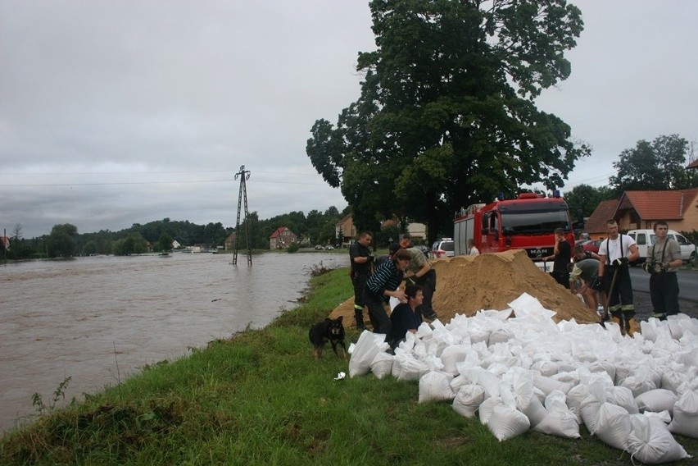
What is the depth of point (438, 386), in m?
5.082
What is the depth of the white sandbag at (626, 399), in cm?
439.8
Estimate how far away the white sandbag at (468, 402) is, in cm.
471.1
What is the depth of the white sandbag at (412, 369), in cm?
575.4
